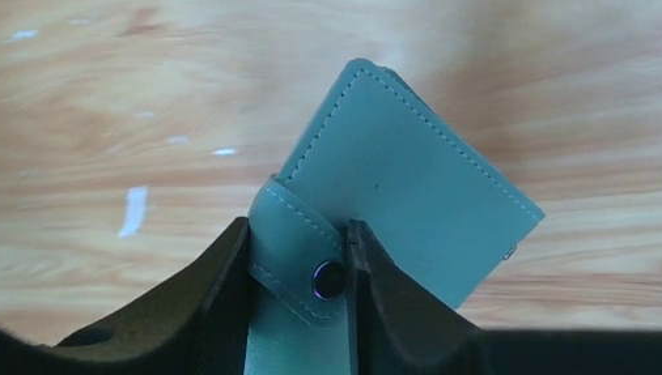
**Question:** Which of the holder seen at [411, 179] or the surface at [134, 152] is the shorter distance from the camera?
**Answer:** It looks like the holder seen at [411, 179] is nearer.

